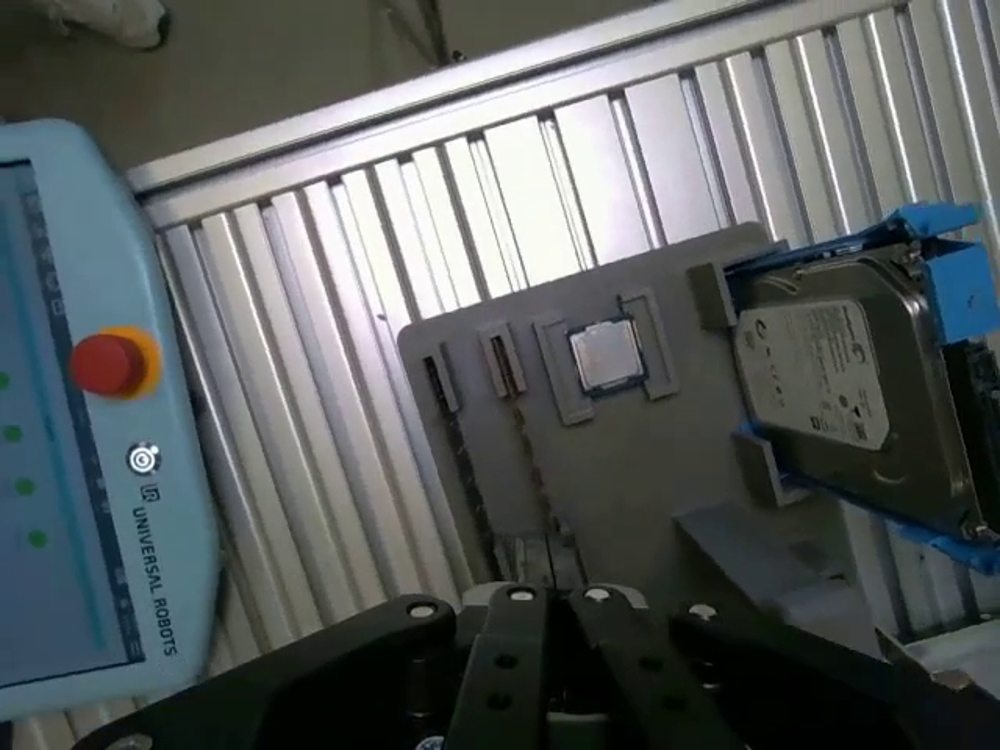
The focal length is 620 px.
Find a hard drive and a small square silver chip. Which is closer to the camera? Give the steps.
Hard drive: at (844, 392), depth ≈ 23.7 cm
Small square silver chip: at (608, 357), depth ≈ 32.0 cm
Compare the depths: 23.7 < 32.0
Closer: hard drive
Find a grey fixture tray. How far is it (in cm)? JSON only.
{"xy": [625, 471], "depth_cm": 33.7}
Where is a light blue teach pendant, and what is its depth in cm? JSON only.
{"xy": [78, 471], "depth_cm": 31.3}
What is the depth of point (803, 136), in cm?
32.9
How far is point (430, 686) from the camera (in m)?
0.105
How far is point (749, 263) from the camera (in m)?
0.293
